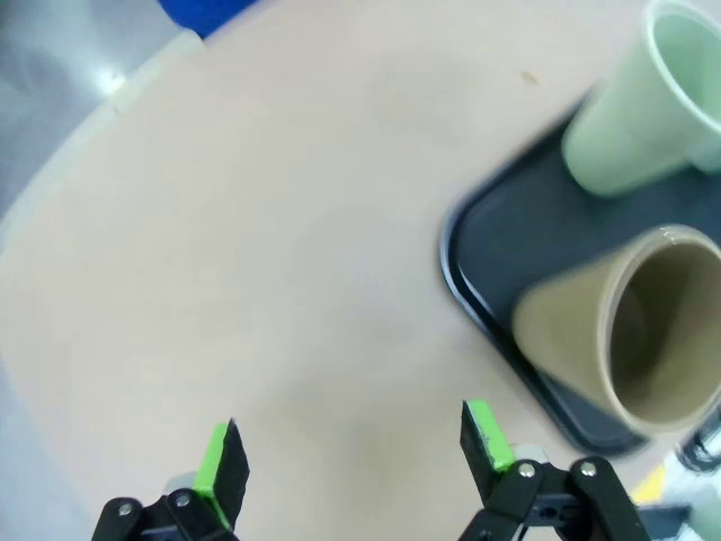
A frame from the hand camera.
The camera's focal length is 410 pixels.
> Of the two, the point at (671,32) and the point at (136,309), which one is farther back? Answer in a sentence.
That would be the point at (136,309).
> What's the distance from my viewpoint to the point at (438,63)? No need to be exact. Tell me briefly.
31 centimeters, roughly.
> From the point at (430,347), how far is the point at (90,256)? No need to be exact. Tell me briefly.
Looks like 31 centimeters.
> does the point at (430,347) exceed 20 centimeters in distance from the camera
Yes
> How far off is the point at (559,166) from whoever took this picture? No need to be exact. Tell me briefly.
About 29 centimeters from the camera.
